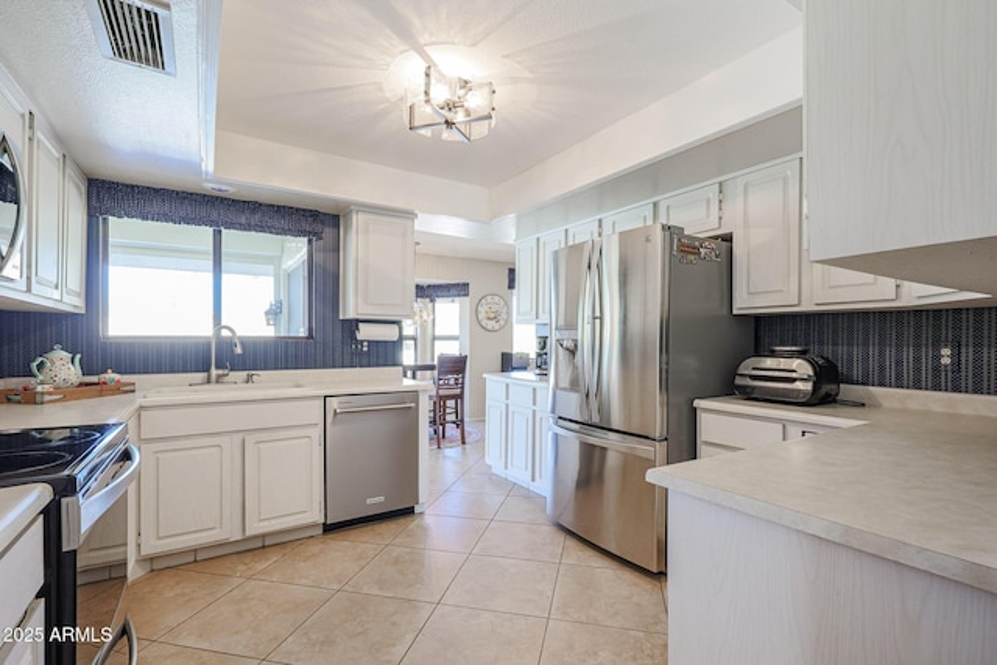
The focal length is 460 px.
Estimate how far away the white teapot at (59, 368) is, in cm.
233.3
